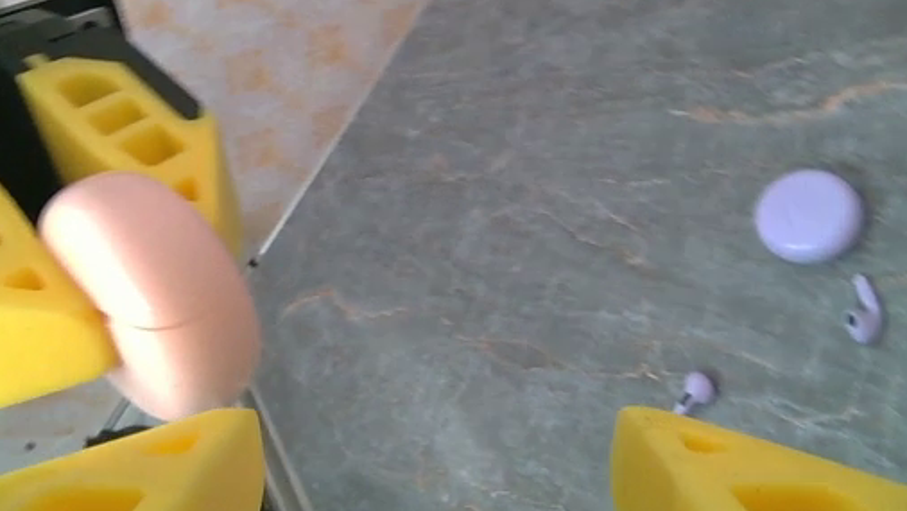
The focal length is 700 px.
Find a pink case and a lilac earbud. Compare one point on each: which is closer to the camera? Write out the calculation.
Pink case: at (133, 244), depth ~ 11.2 cm
Lilac earbud: at (866, 320), depth ~ 31.8 cm
Comparison: 11.2 < 31.8
Closer to the camera: pink case
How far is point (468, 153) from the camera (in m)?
0.587
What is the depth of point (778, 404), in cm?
33.7
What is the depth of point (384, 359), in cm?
54.8
